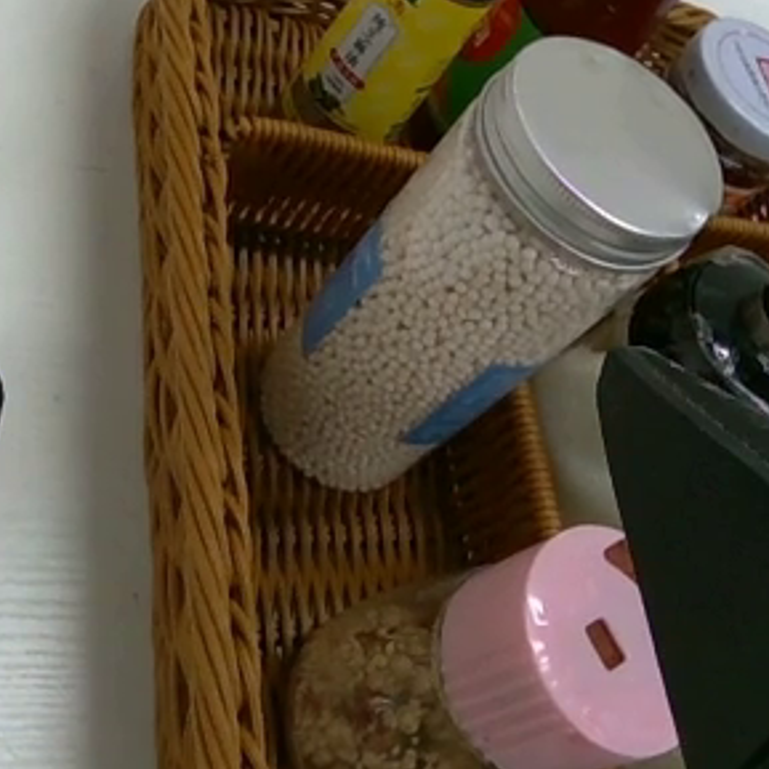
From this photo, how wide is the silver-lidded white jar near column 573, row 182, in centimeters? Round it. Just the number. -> 5
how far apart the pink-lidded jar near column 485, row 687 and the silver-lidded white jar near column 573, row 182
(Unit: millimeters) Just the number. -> 106
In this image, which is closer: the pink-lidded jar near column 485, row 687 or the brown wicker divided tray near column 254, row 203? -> pink-lidded jar
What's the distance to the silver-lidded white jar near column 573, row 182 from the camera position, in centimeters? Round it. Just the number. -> 22
